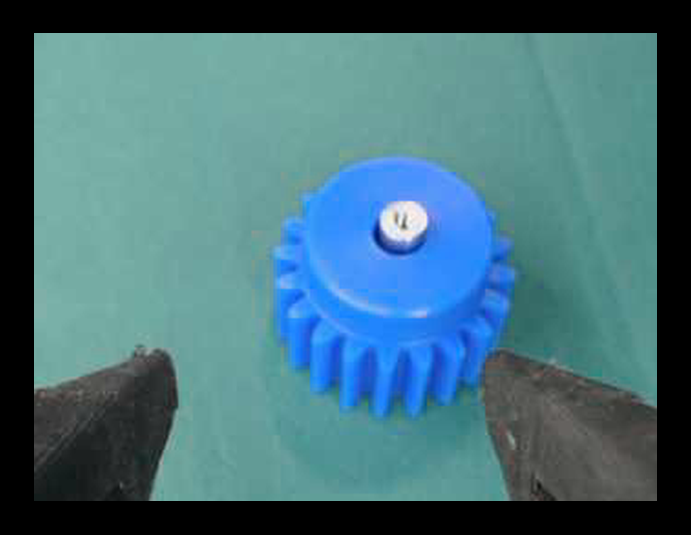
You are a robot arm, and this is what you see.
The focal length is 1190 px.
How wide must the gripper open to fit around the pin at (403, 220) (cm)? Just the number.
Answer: 1.2
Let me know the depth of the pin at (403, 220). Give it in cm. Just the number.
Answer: 30.1
